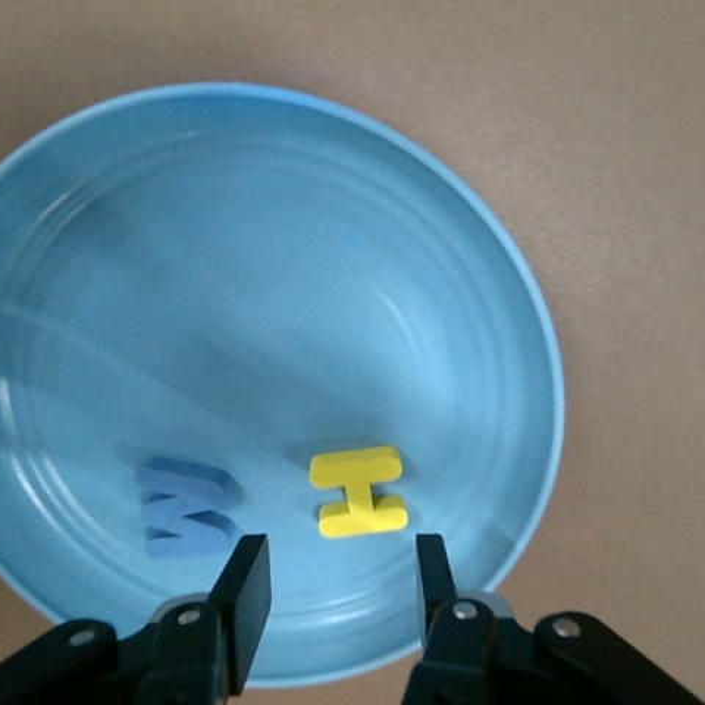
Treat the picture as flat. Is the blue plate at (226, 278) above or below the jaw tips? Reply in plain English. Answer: In the picture, the blue plate at (226, 278) is above the jaw tips.
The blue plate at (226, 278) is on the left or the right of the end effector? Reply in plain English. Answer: The blue plate? left.
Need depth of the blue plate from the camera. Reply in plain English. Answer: I'd estimate 18.1cm.
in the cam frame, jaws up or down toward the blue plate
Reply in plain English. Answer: Up from the camera's view.
